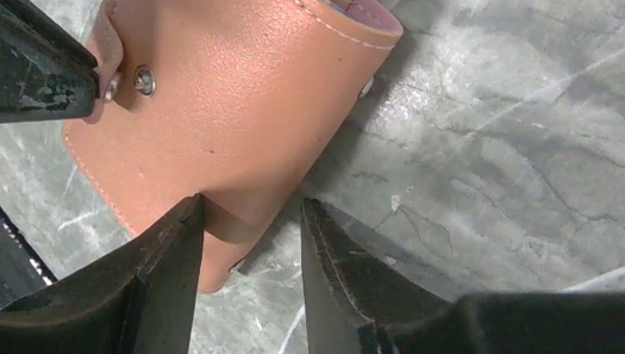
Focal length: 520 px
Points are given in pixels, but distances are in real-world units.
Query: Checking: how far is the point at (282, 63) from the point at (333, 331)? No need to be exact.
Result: 65 mm
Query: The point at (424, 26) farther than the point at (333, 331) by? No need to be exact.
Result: 52 mm
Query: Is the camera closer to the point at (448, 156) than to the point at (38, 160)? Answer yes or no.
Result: yes
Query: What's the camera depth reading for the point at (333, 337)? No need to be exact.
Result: 69 mm
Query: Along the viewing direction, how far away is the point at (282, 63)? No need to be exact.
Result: 115 mm
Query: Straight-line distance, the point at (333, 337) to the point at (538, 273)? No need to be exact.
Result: 74 mm
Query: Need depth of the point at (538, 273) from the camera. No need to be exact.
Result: 125 mm
